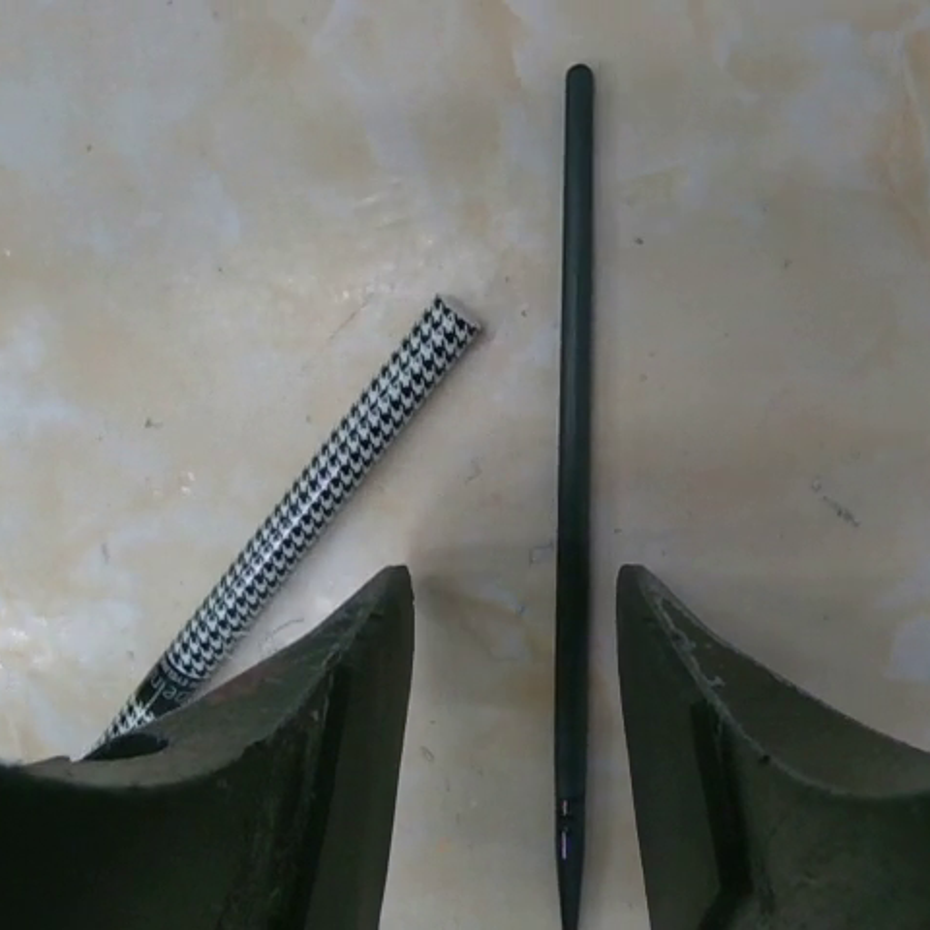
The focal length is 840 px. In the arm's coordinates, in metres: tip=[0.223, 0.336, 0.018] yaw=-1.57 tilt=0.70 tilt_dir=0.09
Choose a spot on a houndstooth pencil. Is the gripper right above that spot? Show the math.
Houndstooth pencil: at (442, 334)
Where the gripper would land: (517, 579)
Offset right in the picture ≈ -0.012 m
Offset up in the picture ≈ 0.044 m
Picture right, in the arm's axes = (cos(yaw), sin(yaw)) = (cos(-1.57), sin(-1.57)) = (0.001, -1.000)
Picture up, in the arm's axes = (-sin(yaw), cos(yaw)) = (1.000, 0.001)
Move = offset right * picture right + offset up * picture up = -0.012 * (0.001, -1.000) + 0.044 * (1.000, 0.001) = (0.044, 0.012) m
Target = tip + move = (0.223, 0.336) + (0.044, 0.012) = (0.267, 0.348) m
Length of the move = sqrt(0.044^2 + 0.012^2) = 0.046 m
Lined up (within 0.02 m)? 0.046 >= 0.02, so no
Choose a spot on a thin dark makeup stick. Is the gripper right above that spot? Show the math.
Thin dark makeup stick: at (580, 78)
Where the gripper would land: (517, 579)
Offset right in the picture ≈ 0.010 m
Offset up in the picture ≈ 0.085 m
Picture right, in the arm's axes = (cos(yaw), sin(yaw)) = (cos(-1.57), sin(-1.57)) = (0.001, -1.000)
Picture up, in the arm's axes = (-sin(yaw), cos(yaw)) = (1.000, 0.001)
Move = offset right * picture right + offset up * picture up = 0.010 * (0.001, -1.000) + 0.085 * (1.000, 0.001) = (0.085, -0.010) m
Target = tip + move = (0.223, 0.336) + (0.085, -0.010) = (0.308, 0.326) m
Length of the move = sqrt(0.085^2 + (-0.010)^2) = 0.086 m
Lined up (within 0.02 m)? 0.086 >= 0.02, so no
